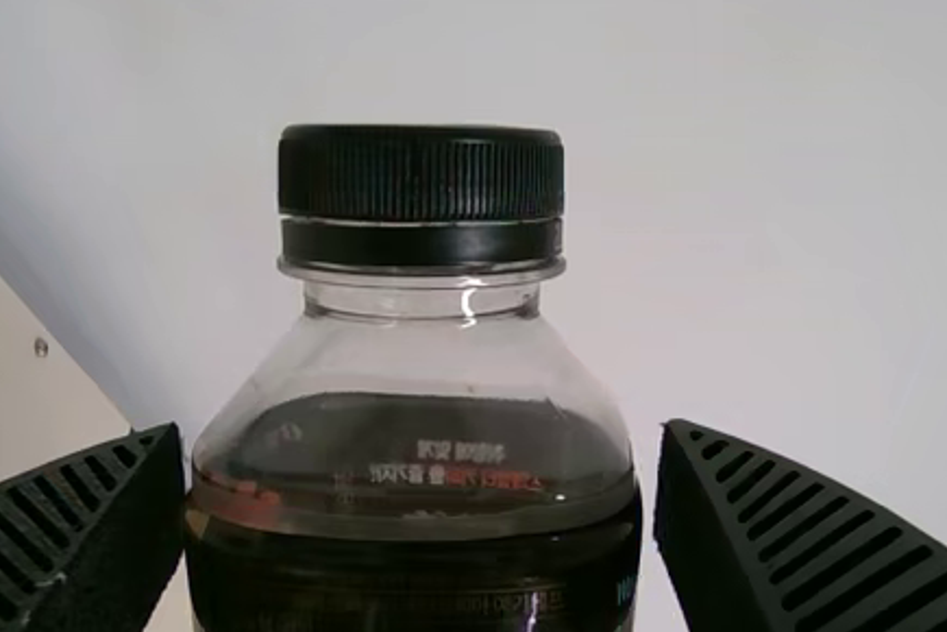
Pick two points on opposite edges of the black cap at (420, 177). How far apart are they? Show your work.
Real size ≈ 1.6 cm
Opposite edges: (419, 266), (422, 127)
Size in pixels = √((422 - 419)² + (266 - 127)²) = 139 px
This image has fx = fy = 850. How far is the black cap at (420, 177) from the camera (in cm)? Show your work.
Depth = focal length × real size / size in pixels = 850 × 1.6 / 139 = 9.8 cm
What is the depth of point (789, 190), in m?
0.53
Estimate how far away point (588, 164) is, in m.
0.53
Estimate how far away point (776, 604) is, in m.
0.09
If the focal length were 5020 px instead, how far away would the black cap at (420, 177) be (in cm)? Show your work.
Depth = focal length × real size / size in pixels = 5020 × 1.6 / 139 = 57.8 cm
